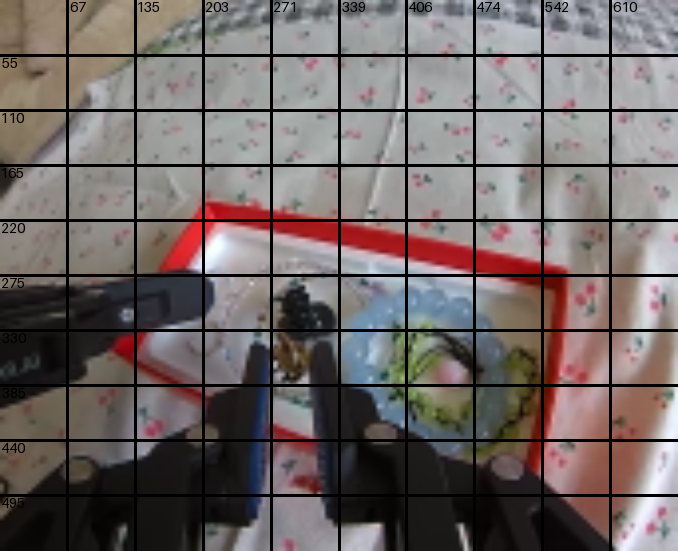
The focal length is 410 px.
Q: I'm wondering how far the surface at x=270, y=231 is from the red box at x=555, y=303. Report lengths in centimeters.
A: Approx. 13.7 cm.
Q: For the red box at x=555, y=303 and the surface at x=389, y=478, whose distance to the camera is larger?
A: The red box at x=555, y=303.
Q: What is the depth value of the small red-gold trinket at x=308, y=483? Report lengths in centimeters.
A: Approx. 17.0 cm.
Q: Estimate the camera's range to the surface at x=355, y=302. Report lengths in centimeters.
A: Approx. 17.6 cm.
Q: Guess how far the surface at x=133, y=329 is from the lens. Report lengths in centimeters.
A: Approx. 12.5 cm.
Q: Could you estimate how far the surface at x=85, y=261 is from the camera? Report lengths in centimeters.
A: Approx. 27.4 cm.
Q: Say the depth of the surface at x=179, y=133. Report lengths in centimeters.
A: Approx. 31.5 cm.
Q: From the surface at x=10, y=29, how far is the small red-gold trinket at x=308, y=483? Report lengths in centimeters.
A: Approx. 87.6 cm.
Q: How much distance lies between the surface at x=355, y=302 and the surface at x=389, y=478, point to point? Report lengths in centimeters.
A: Approx. 10.6 cm.
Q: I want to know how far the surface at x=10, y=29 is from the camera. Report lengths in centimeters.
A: Approx. 48.2 cm.
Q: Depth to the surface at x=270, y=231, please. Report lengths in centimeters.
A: Approx. 20.1 cm.
